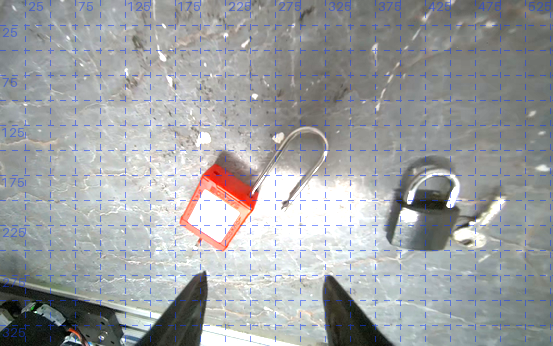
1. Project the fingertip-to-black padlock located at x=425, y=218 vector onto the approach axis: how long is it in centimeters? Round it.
3
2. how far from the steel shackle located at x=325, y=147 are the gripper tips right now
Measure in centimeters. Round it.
8
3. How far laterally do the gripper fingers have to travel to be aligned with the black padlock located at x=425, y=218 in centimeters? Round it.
right by 10
